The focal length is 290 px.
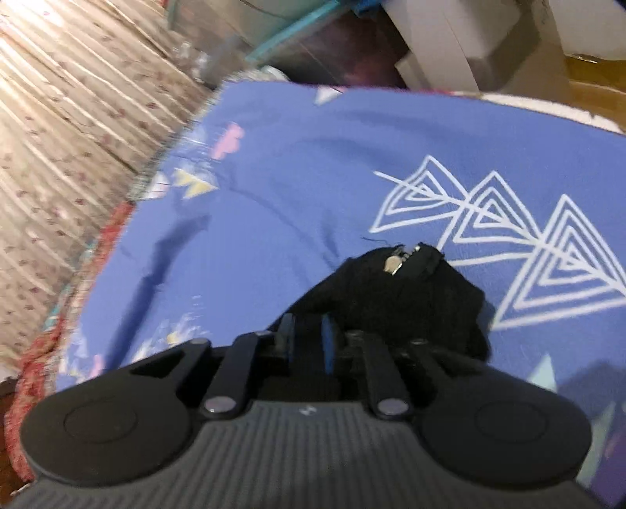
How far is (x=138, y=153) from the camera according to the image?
1.169 meters

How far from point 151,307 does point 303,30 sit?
574 millimetres

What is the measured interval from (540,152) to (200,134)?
0.649 meters

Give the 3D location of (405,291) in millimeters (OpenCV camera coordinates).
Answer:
(48, 20, 133)

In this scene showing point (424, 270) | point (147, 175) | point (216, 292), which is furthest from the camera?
point (147, 175)

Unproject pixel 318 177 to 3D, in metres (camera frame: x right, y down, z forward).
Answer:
(0.012, -0.071, 0.284)

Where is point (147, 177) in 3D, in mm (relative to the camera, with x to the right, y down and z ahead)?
(-505, -227, 804)

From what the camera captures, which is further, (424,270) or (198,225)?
(198,225)

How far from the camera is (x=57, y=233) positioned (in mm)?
1065

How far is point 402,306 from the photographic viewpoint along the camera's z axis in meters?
0.131

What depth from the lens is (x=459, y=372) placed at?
68 mm

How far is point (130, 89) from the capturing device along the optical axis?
39.81 inches

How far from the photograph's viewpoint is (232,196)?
0.445 metres

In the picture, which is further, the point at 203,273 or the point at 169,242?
the point at 169,242

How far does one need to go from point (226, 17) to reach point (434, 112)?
22.00 inches

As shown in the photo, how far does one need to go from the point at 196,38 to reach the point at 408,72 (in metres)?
0.986

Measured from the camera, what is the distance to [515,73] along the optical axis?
0.228 metres

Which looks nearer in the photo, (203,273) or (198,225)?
(203,273)

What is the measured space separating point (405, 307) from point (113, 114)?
4.773 ft

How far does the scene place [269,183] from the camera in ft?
1.189

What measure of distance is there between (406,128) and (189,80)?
130.6 cm

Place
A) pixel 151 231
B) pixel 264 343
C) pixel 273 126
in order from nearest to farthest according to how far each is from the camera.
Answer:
pixel 264 343 → pixel 273 126 → pixel 151 231

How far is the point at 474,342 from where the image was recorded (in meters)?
0.115
